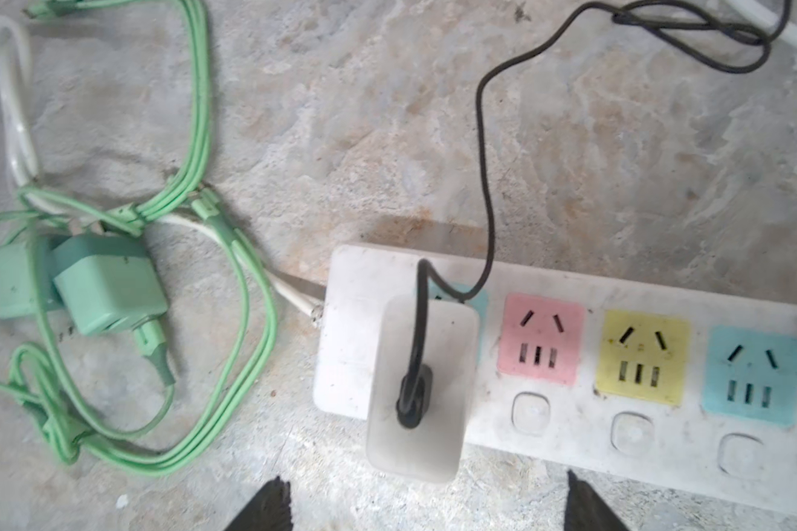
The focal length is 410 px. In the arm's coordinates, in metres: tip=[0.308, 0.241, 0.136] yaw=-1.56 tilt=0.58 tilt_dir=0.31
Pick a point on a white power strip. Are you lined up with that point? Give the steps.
White power strip: pixel (768, 464)
Where the gripper would land: (439, 454)
Offset right in the picture ≈ 0.125 m
Offset up in the picture ≈ -0.015 m
Picture right, in the arm's axes = (cos(yaw), sin(yaw)) = (cos(-1.56), sin(-1.56)) = (0.011, -1.000)
Picture up, in the arm's axes = (-sin(yaw), cos(yaw)) = (1.000, 0.011)
Move = offset right × picture right + offset up × picture up = 0.125 × (0.011, -1.000) + (-0.015) × (1.000, 0.011) = (-0.014, -0.125) m
Goal = tip + move = (0.308, 0.241) + (-0.014, -0.125) = (0.294, 0.116) m
Length of the move = √((-0.014)² + (-0.125)²) = 0.126 m
Lined up (within 0.02 m)? 0.126 ≥ 0.02, so no
